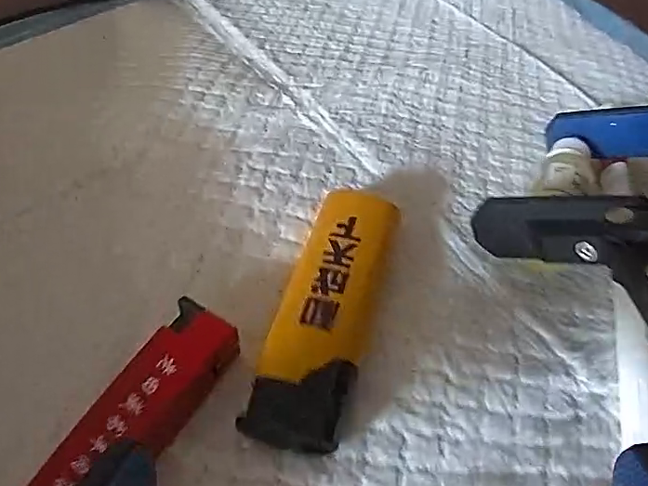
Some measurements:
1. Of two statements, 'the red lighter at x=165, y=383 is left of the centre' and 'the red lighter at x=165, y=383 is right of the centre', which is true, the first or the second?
The first.
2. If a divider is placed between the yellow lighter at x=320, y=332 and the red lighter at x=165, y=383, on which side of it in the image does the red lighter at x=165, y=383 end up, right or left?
Left.
